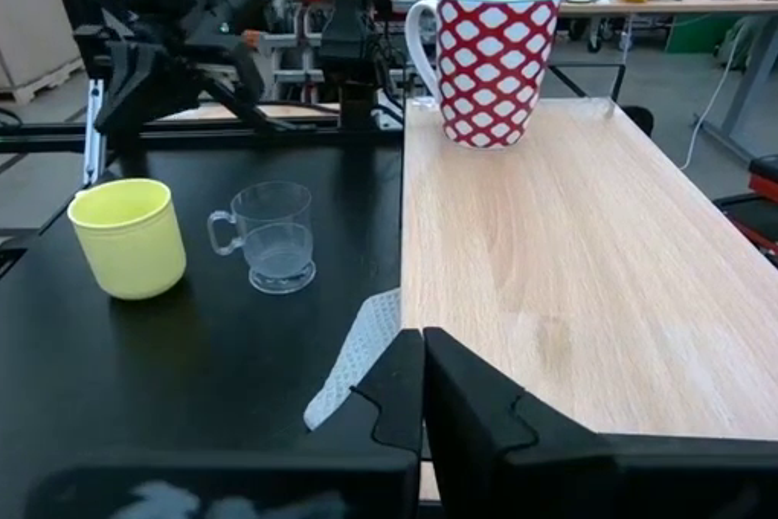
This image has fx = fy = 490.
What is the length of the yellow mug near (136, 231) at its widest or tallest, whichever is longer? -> 11.5 centimetres.
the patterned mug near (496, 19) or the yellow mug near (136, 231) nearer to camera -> The patterned mug.
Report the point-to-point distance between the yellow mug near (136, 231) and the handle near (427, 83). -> 27.7 centimetres.
